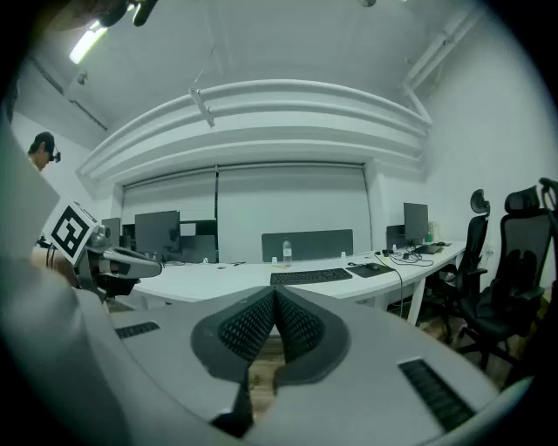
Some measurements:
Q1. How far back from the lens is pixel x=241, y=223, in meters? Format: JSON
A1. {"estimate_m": 1.343}

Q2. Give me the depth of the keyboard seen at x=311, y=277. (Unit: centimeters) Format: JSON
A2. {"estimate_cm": 68.0}

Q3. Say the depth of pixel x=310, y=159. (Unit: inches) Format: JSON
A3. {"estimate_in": 53.7}

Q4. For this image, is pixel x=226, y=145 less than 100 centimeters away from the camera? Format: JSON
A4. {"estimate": false}

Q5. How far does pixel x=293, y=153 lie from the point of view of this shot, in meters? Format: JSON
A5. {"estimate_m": 1.251}

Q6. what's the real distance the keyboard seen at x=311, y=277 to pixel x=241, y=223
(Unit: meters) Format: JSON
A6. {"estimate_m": 0.920}

